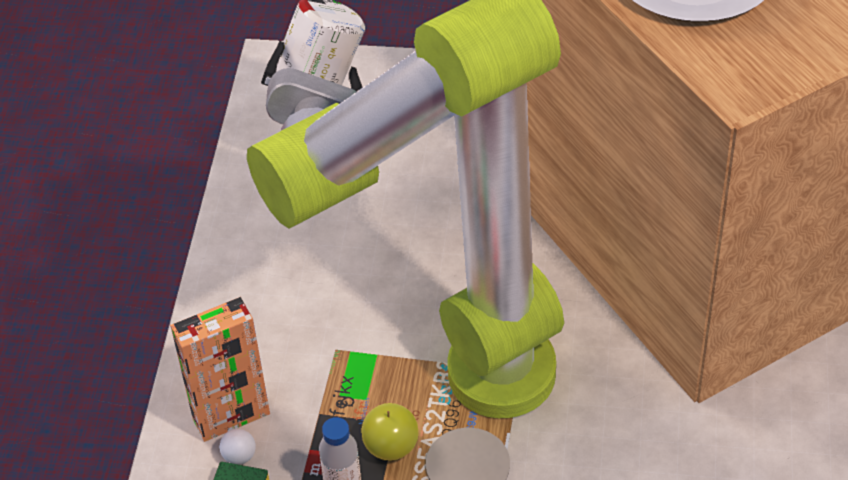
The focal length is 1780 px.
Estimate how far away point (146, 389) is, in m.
3.35
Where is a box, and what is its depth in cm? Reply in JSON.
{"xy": [221, 368], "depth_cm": 207.9}
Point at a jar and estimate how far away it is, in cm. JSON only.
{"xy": [322, 39], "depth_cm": 220.4}
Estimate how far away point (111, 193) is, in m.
3.67
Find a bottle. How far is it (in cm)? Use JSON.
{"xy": [338, 452], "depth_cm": 202.4}
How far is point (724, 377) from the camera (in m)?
2.17
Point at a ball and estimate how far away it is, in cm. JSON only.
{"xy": [237, 446], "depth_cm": 211.3}
